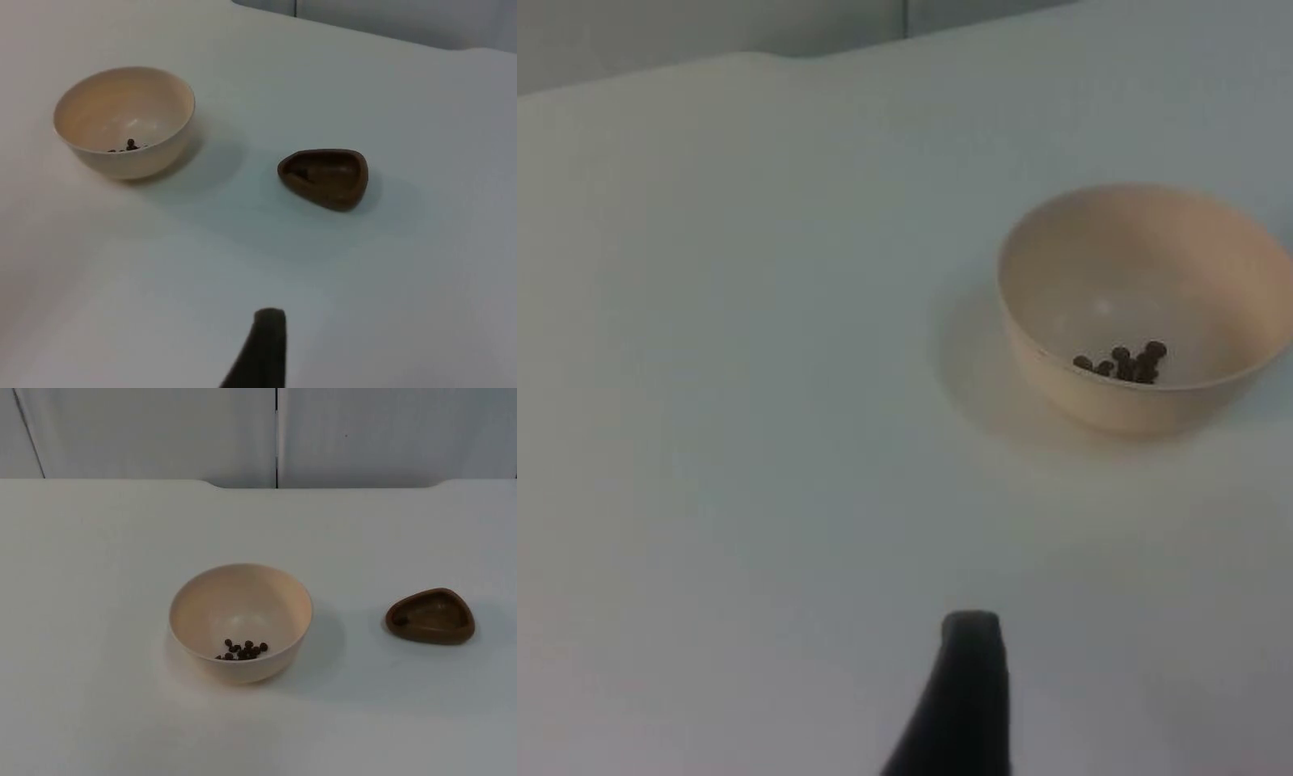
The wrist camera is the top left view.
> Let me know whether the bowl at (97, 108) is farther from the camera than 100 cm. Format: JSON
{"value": false}
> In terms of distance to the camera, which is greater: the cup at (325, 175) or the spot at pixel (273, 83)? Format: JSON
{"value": "spot at pixel (273, 83)"}
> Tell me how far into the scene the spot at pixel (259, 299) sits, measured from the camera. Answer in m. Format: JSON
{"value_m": 0.437}
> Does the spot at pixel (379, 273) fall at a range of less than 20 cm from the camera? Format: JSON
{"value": false}
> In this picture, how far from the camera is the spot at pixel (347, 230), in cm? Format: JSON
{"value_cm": 48.7}
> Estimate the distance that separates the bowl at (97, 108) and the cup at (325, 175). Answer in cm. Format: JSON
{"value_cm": 26.9}
